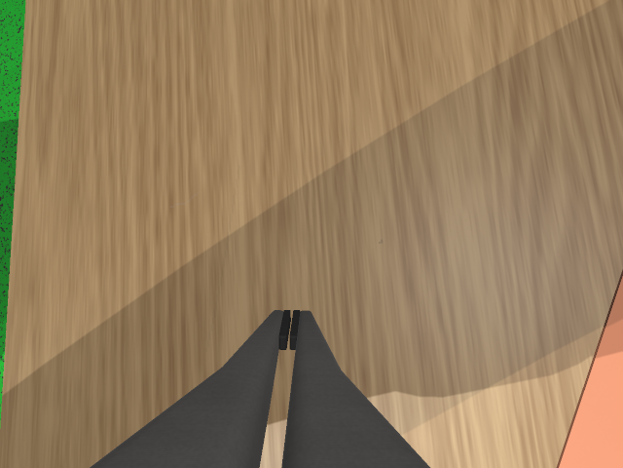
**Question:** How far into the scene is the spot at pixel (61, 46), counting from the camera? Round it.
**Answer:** Roughly 18 cm.

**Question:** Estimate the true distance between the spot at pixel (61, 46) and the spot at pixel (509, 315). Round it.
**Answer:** Roughly 22 cm.

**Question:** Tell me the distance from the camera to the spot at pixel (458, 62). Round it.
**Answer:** Roughly 15 cm.

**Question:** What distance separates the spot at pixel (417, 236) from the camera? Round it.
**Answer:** Roughly 15 cm.

